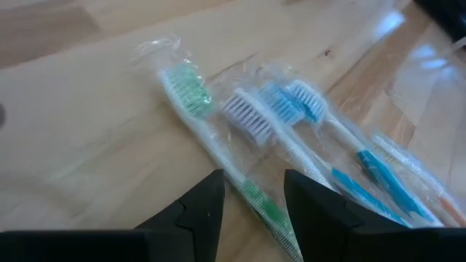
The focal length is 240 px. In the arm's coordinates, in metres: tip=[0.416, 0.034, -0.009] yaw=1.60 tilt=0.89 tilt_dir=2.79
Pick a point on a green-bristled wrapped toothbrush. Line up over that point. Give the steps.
Green-bristled wrapped toothbrush: at (210, 143)
Going straight down, the gripper lands at: (255, 174)
Gap right in the picture ≈ -0.024 m
Gap up in the picture ≈ 0.012 m
Picture right, in the arm's axes = (cos(yaw), sin(yaw)) = (cos(1.60), sin(1.60)) = (-0.029, 1.000)
Picture up, in the arm's axes = (-sin(yaw), cos(yaw)) = (-1.000, -0.029)
Move = gap right × picture right + gap up × picture up = -0.024 × (-0.029, 1.000) + 0.012 × (-1.000, -0.029) = (-0.011, -0.024) m
New position = tip + move = (0.416, 0.034) + (-0.011, -0.024) = (0.405, 0.010) m
Length of the move = √((-0.011)² + (-0.024)²) = 0.026 m
Lined up before the move (within 0.02 m)? 0.026 ≥ 0.02, so no
